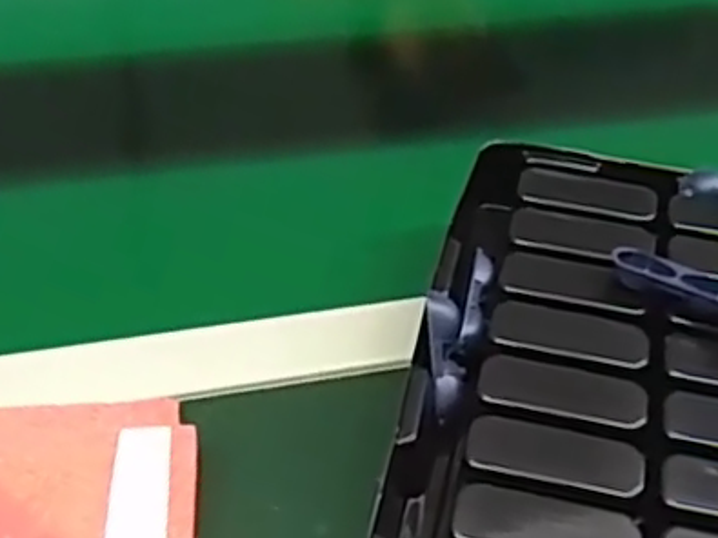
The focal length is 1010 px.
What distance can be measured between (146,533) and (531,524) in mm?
145

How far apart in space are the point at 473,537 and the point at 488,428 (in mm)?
46

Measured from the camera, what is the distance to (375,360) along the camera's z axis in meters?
0.47

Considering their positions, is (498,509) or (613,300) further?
(613,300)

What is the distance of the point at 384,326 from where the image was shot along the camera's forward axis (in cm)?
47.3

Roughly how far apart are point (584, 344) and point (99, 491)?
203mm

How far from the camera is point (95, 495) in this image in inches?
15.70

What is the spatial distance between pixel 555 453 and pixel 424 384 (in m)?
0.06

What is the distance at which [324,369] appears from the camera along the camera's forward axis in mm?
467

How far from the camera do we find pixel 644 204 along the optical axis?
0.48 m

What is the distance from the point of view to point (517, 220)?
1.516 ft

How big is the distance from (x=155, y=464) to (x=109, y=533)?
0.03 meters

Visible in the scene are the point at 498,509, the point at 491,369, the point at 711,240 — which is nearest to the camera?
the point at 498,509

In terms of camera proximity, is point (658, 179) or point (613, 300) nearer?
point (613, 300)

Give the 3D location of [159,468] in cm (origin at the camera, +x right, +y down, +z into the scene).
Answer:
(-8.0, 7.9, 40.5)

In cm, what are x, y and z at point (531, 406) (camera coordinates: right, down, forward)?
(6.7, 5.3, 39.1)

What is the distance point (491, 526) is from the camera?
35.2 centimetres

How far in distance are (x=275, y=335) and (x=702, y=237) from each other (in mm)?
202

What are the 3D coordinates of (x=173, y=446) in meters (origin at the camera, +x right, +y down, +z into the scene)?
(-0.075, 0.072, 0.414)

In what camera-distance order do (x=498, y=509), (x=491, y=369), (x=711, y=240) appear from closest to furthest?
(x=498, y=509), (x=491, y=369), (x=711, y=240)

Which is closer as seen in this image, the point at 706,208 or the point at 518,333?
the point at 518,333

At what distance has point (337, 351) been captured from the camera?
47.0cm

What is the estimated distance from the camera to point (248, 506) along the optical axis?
1.363 feet
